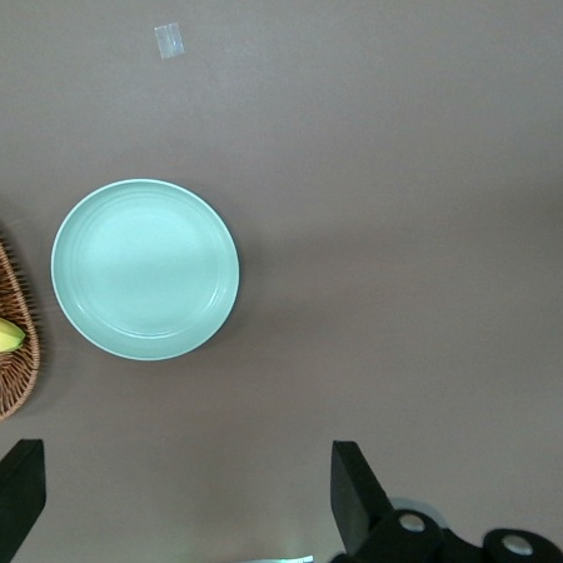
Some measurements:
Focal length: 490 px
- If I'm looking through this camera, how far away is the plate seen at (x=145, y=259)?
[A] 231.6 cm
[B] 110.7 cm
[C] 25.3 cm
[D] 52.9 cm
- D
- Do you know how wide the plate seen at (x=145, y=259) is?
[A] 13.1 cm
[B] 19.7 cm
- B
